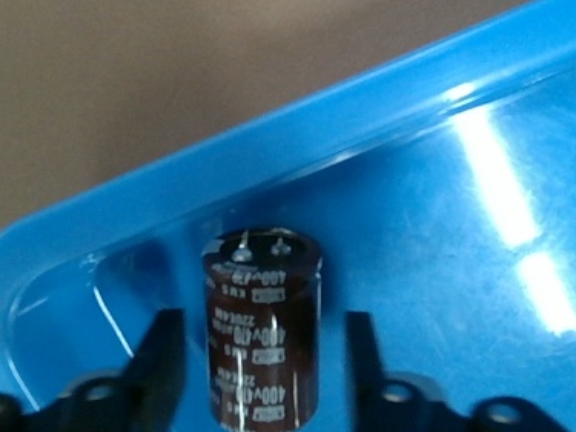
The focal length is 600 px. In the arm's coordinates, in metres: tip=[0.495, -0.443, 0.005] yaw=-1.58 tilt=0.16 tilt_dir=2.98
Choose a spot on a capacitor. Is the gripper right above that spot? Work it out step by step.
Capacitor: pixel (263, 337)
Going straight down, the gripper lands at: (262, 365)
Gap right in the image ≈ 0.003 m
Gap up in the image ≈ 0.024 m
Image right, in the arm's axes = (cos(yaw), sin(yaw)) = (cos(-1.58), sin(-1.58)) = (-0.009, -1.000)
Image up, in the arm's axes = (-sin(yaw), cos(yaw)) = (1.000, -0.009)
Move = gap right × image right + gap up × image up = 0.003 × (-0.009, -1.000) + 0.024 × (1.000, -0.009) = (0.024, -0.003) m
Target = tip + move = (0.495, -0.443) + (0.024, -0.003) = (0.519, -0.446) m
Distance to move = √(0.024² + (-0.003)²) = 0.024 m
Lined up (within 0.02 m)? 0.024 ≥ 0.02, so no
